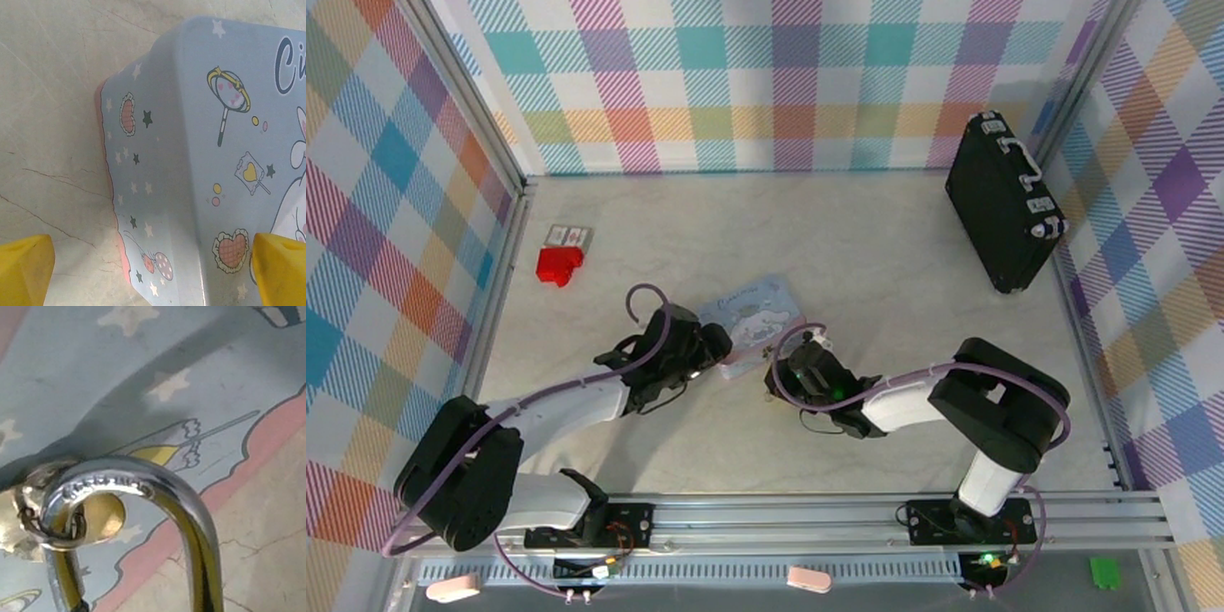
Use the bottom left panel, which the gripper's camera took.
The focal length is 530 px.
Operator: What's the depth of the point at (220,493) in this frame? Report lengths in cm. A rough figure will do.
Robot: 11 cm
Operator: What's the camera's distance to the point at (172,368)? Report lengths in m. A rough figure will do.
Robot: 0.07 m
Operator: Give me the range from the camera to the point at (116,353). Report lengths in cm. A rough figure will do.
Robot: 6 cm
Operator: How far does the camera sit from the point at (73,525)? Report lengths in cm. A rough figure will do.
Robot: 8 cm
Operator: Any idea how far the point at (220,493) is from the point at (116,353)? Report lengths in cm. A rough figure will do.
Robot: 5 cm
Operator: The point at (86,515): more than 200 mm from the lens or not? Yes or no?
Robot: no
